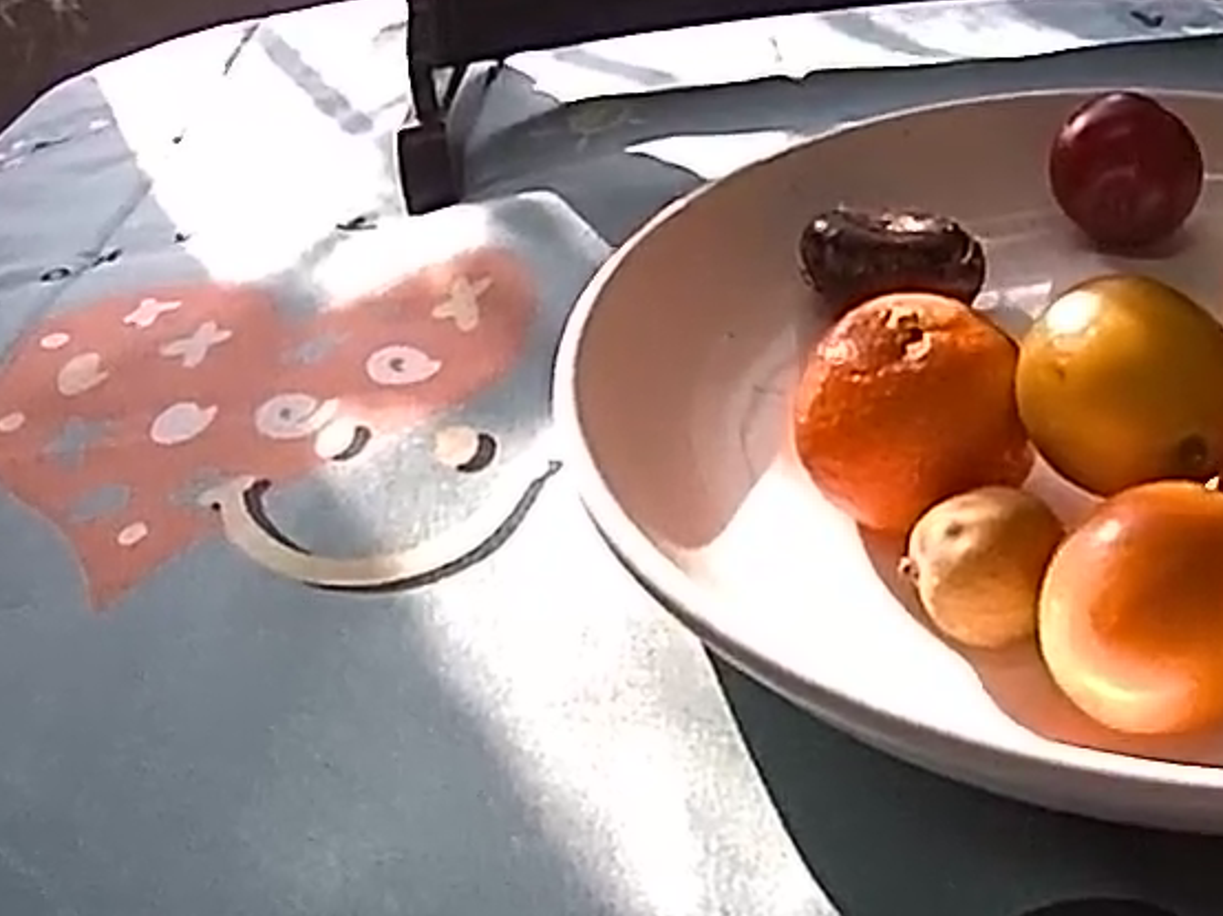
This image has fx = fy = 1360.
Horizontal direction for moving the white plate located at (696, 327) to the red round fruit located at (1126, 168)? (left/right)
Right

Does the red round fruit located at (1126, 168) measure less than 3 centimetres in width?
No

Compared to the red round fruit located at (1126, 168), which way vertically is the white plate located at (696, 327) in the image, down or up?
Down

